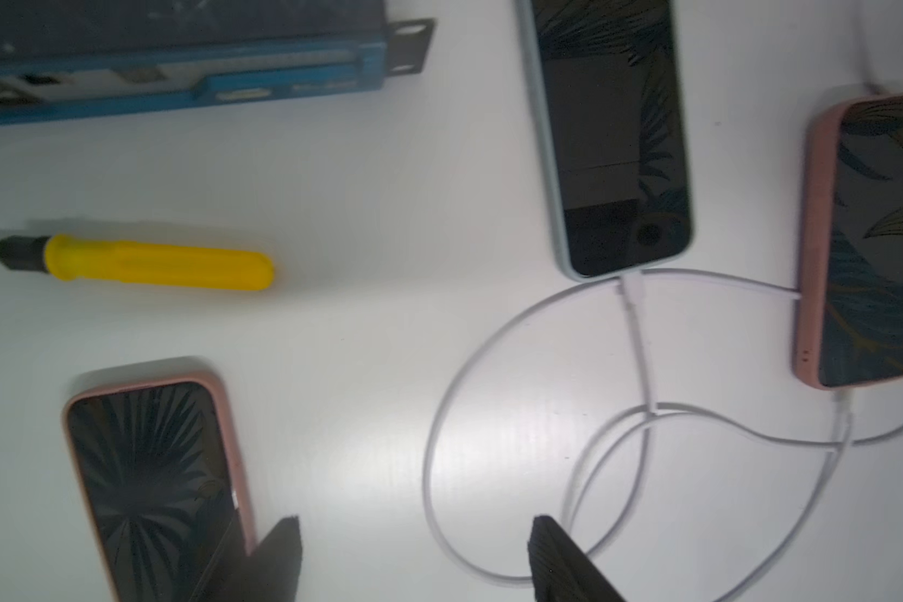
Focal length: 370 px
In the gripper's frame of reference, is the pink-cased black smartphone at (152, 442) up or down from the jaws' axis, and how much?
Down by 4.3 cm
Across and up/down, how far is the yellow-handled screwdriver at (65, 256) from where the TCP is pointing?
Left by 15.2 cm / up by 4.1 cm
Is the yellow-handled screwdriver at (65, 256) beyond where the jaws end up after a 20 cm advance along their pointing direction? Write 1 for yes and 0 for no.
0
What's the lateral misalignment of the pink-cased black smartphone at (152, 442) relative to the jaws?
Left by 13.0 cm
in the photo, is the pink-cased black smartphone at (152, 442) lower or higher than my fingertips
Higher
